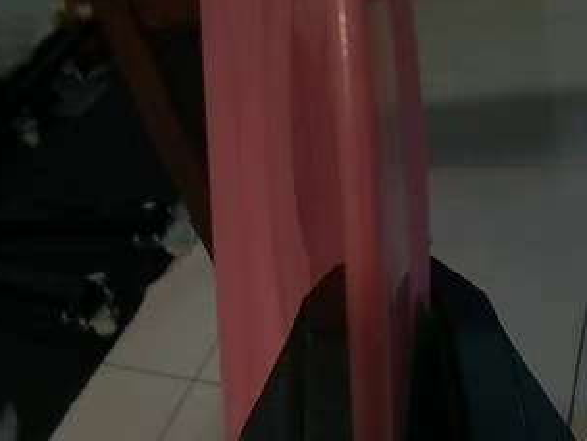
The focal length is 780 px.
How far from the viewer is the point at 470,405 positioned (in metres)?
0.075

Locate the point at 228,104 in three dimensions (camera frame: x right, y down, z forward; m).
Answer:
(-0.016, -0.028, 0.187)

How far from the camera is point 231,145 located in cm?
18.7

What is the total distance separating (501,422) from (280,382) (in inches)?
0.87

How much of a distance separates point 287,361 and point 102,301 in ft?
4.042

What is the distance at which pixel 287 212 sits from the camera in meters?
0.165

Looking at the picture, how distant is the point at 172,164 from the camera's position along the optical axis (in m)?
0.808

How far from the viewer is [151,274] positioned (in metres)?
1.342

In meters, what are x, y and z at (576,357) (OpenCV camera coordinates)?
(0.378, 0.182, 1.049)

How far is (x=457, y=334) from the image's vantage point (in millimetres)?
84

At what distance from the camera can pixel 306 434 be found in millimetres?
73

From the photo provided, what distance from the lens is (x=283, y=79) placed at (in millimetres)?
159

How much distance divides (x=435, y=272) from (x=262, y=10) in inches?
3.46

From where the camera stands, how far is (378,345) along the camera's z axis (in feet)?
0.238

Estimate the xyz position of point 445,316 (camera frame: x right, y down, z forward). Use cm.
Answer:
(1.7, 1.1, 8.7)
